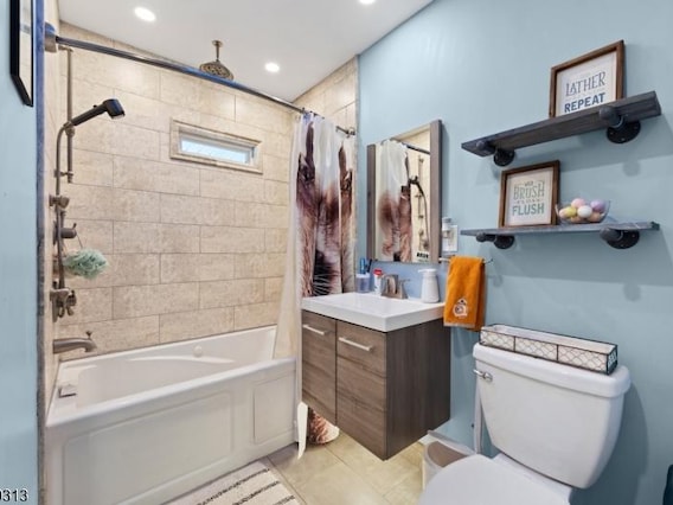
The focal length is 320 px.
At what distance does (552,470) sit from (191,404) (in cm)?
164

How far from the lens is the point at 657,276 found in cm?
109

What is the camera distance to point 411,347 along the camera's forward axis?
5.03 ft

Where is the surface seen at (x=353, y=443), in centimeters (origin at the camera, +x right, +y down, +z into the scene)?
(12, 126, 207)

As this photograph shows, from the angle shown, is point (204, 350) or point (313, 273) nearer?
point (313, 273)

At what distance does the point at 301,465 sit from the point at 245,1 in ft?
9.05

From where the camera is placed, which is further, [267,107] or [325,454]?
[267,107]

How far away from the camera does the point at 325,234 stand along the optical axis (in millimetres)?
2149

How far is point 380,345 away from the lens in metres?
1.44

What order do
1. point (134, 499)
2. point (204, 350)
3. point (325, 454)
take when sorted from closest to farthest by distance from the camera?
point (134, 499) < point (325, 454) < point (204, 350)

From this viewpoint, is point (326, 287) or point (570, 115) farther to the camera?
point (326, 287)

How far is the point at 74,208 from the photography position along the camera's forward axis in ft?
6.90

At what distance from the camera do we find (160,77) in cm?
241

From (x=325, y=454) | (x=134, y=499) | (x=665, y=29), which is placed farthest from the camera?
(x=325, y=454)

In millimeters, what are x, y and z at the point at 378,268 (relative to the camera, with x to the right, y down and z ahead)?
(296, 112, 2201)

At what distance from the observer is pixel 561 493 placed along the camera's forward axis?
106 cm

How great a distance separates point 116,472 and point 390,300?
1.61 meters

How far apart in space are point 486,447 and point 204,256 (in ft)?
7.60

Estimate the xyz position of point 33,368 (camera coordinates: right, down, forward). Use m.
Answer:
(-1.00, 0.38, 1.07)

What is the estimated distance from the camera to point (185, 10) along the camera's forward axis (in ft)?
6.37

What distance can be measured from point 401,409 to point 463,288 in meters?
0.66

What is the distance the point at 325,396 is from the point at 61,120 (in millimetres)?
2368

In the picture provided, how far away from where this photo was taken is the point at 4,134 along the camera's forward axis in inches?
25.4
